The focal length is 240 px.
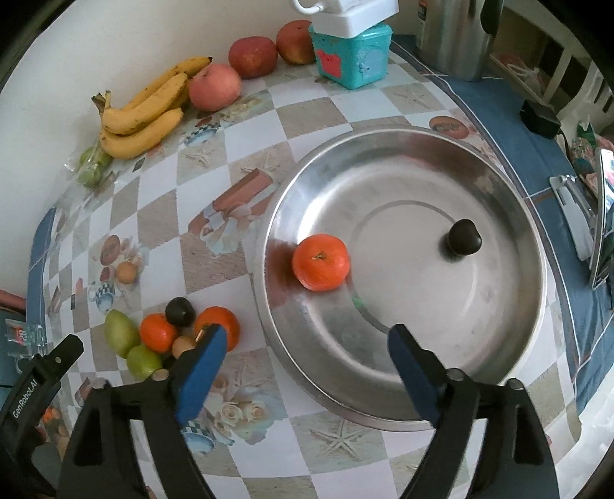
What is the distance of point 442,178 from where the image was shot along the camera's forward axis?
0.17m

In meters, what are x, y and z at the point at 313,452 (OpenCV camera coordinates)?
(0.006, 0.149, 0.142)

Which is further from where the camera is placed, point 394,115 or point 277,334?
point 394,115

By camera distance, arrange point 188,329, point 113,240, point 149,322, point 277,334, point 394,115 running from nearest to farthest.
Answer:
point 277,334 → point 149,322 → point 188,329 → point 394,115 → point 113,240

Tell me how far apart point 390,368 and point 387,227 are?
10.9cm

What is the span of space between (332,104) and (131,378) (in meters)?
0.38

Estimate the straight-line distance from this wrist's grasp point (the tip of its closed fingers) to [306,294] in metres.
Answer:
0.04

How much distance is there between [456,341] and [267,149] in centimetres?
24.0

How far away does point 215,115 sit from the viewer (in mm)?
248

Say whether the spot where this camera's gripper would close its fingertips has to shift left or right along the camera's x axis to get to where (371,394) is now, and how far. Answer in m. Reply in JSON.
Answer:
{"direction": "right", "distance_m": 0.043}

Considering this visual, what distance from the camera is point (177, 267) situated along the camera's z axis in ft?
0.66

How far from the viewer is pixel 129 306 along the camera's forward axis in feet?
0.67

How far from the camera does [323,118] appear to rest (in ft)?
0.70

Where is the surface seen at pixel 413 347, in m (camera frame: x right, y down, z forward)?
(0.043, 0.033, 0.083)

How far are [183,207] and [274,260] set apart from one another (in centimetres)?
13.0

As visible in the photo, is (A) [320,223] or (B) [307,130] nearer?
(A) [320,223]

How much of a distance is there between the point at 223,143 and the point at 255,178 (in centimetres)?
7.3

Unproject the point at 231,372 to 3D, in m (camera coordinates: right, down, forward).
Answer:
(-0.060, 0.088, 0.170)

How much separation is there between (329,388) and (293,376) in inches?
0.93

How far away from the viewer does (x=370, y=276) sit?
171 millimetres

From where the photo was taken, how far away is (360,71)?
0.19 meters

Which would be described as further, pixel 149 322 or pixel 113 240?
pixel 113 240

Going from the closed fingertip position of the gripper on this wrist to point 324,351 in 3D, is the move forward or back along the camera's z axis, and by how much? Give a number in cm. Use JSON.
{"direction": "forward", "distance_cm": 2.7}

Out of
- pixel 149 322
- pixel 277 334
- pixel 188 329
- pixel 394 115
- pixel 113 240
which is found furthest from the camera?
pixel 113 240

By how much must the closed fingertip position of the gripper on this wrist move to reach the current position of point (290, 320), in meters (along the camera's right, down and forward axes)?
(-0.011, 0.001, 0.025)

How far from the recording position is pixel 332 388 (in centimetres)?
13.2

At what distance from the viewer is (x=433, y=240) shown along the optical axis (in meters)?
0.17
